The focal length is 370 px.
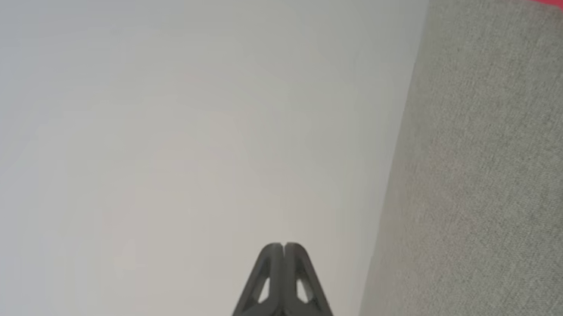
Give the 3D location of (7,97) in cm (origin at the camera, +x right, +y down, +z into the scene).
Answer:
(-37.7, -8.4, 51.1)

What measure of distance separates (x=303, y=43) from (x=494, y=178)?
0.394 metres

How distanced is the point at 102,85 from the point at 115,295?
14.30 inches

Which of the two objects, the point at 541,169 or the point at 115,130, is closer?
the point at 541,169

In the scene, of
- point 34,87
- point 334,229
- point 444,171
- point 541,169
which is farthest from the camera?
point 334,229

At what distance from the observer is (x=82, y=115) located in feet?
1.721

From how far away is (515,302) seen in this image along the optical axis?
0.185 meters

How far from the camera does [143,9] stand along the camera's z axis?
1.604 ft

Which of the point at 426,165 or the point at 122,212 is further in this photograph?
the point at 122,212

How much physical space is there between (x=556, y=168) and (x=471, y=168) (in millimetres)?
68

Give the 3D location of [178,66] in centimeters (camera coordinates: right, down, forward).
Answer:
(-14.1, -12.4, 52.0)

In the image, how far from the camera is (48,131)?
52.9cm

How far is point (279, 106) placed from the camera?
0.578 meters

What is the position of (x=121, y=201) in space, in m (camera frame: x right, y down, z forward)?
(-0.249, 0.068, 0.574)

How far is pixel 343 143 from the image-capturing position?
61.0 cm

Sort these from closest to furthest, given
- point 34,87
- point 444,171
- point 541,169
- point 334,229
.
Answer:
point 541,169
point 444,171
point 34,87
point 334,229

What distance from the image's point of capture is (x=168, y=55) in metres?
0.512

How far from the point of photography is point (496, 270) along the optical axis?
201 mm

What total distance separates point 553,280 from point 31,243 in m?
0.684

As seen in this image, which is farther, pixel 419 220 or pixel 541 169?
pixel 419 220

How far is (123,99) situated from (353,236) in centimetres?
44.5

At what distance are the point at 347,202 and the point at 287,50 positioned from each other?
0.275 metres

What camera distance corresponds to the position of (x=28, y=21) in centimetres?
47.9
